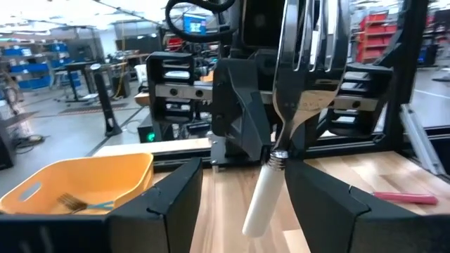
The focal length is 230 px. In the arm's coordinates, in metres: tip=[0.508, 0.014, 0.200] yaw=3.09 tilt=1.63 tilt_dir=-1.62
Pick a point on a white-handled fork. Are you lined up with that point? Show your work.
White-handled fork: pixel (281, 158)
Where the gripper would land if it went straight down: below the picture
Offset right in the picture ≈ 0.016 m
Offset up in the picture ≈ 0.000 m
Picture right, in the arm's axes = (cos(yaw), sin(yaw)) = (cos(3.09), sin(3.09)) = (-0.999, 0.052)
Picture up, in the arm's axes = (-sin(yaw), cos(yaw)) = (-0.052, -0.999)
Move = offset right · picture right + offset up · picture up = 0.016 · (-0.999, 0.052) + 0.000 · (-0.052, -0.999) = (-0.016, 0.001) m
New position = tip + move = (0.508, 0.014) + (-0.016, 0.001) = (0.492, 0.015) m
Length of the move = √((-0.016)² + 0.001²) = 0.016 m
Lined up (within 0.02 m)? 0.016 < 0.02, so yes
